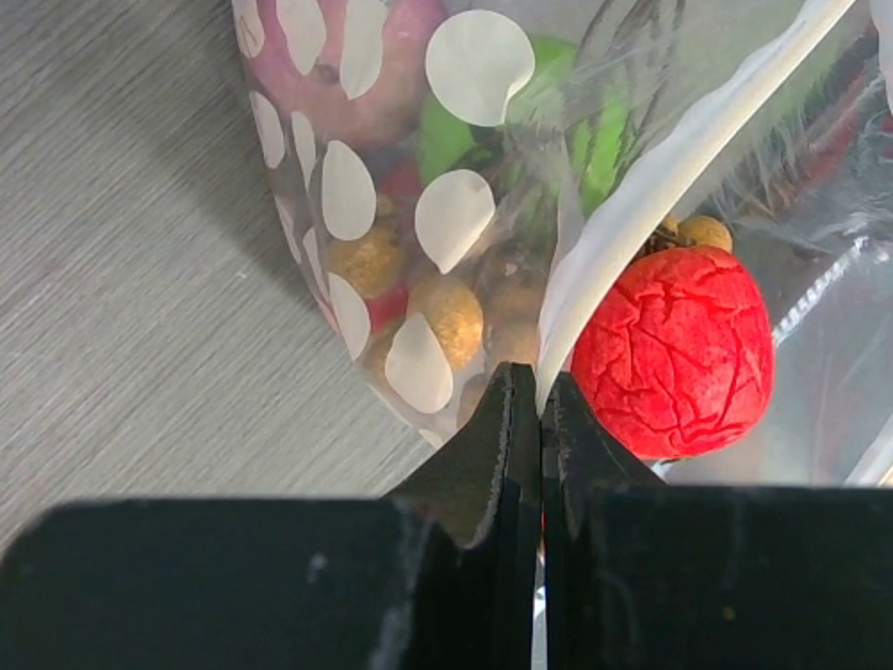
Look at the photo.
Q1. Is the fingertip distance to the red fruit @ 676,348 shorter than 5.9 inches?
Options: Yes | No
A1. Yes

